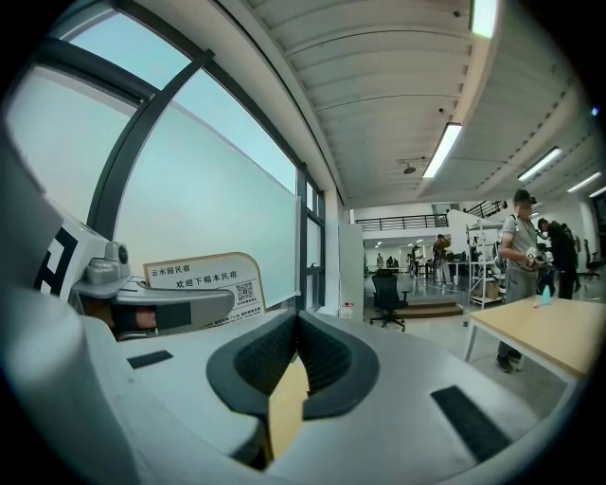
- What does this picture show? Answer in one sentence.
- It shows a wide-angle view from a gripper inside a large, bright room with windows, tables, and people in the background.
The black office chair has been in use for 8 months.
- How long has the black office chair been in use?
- The black office chair has been in use for 8 months.
- Checking: how far is the spot at pixel column 326, row 219 from my camera right now? Roughly is fine. Tell me briefly.
- Maybe 9 feet.
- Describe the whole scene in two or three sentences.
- A fisheye view looks past a gripper with dark, ridged pads into a bright indoor workspace with large windows on the left. A sign with Chinese writing and a QR code stands behind the gripper, and a light wooden table is on the right. People, a black office chair and a white shelving rack are visible farther back.
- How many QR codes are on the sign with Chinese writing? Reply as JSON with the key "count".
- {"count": 1}
